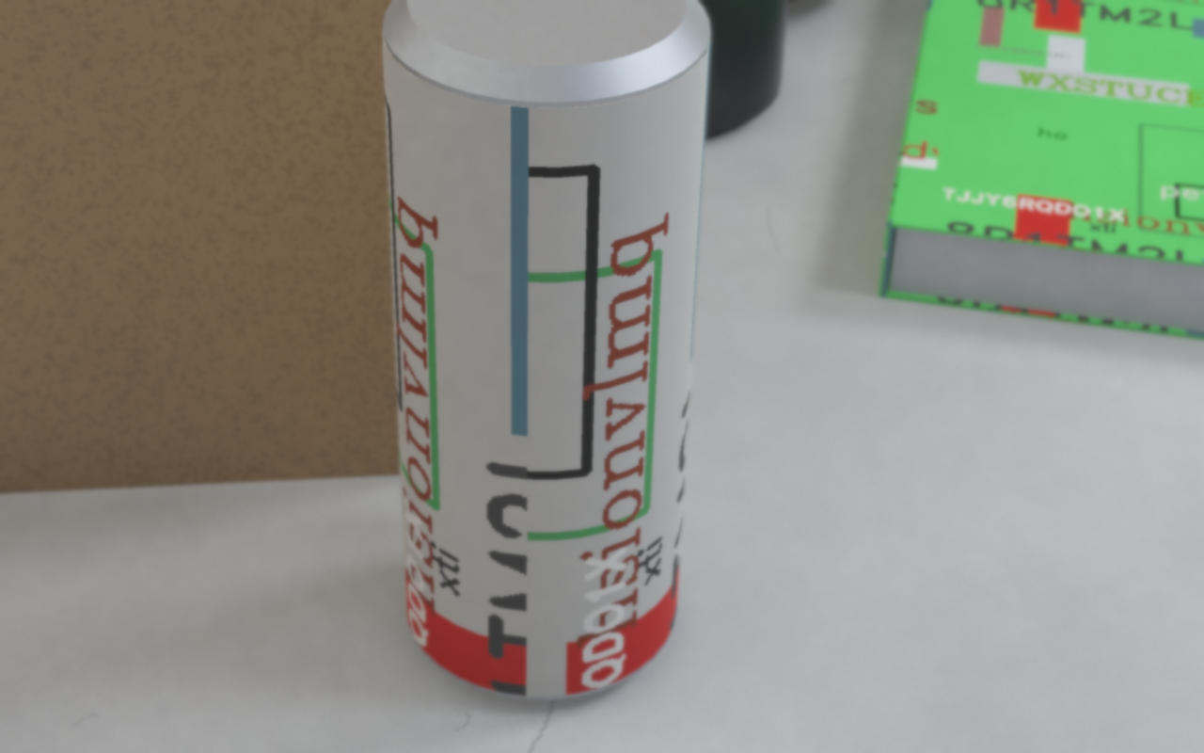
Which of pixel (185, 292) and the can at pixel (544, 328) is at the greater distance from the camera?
Pixel (185, 292).
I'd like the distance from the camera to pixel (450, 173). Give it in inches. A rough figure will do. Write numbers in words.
Thirteen inches.
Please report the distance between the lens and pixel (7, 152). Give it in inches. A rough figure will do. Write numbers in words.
Sixteen inches.
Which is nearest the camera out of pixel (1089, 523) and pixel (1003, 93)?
Pixel (1089, 523).
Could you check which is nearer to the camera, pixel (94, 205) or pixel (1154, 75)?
Pixel (94, 205).
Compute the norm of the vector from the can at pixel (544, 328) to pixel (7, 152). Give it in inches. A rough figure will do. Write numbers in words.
Five inches.
